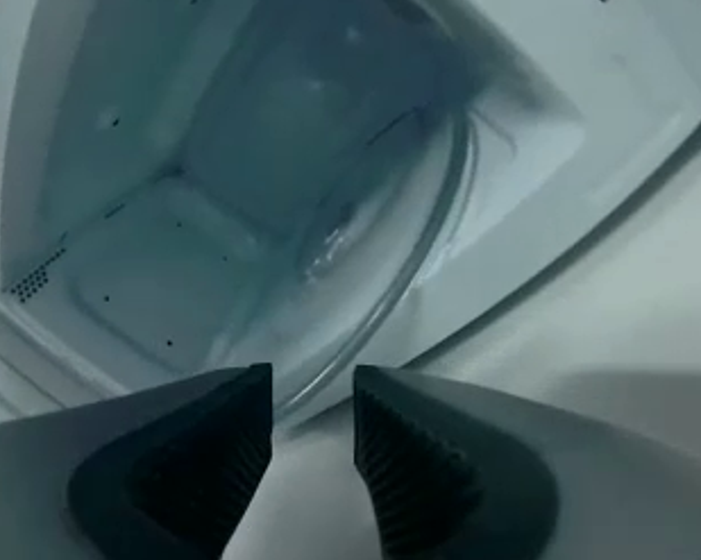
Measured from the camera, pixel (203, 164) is 35.3 centimeters away.
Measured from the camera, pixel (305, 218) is 37.8 centimeters away.
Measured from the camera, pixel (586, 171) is 9.0 centimeters away.
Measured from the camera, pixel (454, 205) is 12.4 centimeters away.
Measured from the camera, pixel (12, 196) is 12.4 centimeters away.
